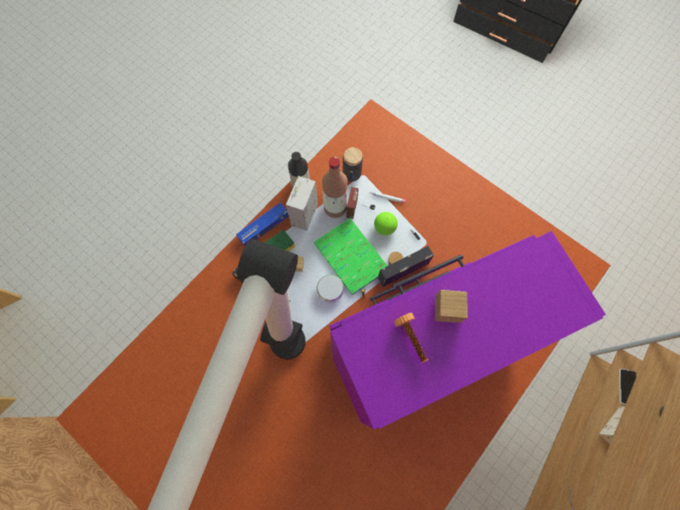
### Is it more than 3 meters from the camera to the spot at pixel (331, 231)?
No

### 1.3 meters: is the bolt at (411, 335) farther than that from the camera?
No

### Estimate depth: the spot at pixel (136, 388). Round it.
1.3 meters

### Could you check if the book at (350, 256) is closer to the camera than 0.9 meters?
No

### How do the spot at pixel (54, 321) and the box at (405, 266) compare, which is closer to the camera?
The box at (405, 266)

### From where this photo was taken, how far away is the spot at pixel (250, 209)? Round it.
2.4 meters

